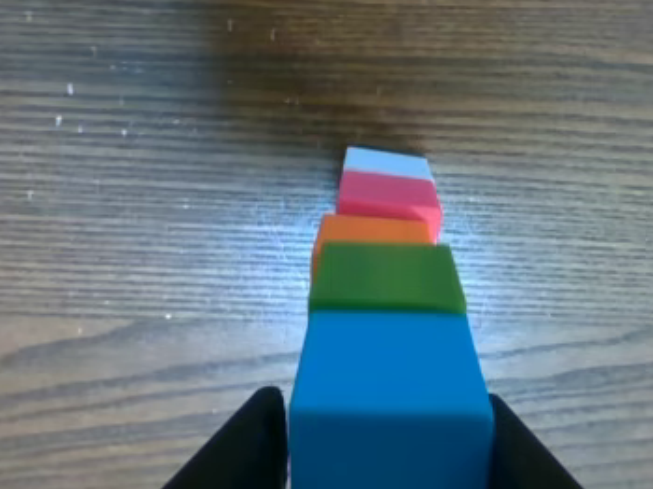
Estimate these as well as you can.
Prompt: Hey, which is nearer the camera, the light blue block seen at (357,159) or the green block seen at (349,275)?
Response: the green block

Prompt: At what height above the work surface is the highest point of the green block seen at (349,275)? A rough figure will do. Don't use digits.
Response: one hundred three millimetres

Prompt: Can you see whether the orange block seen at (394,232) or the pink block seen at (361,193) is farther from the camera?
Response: the pink block

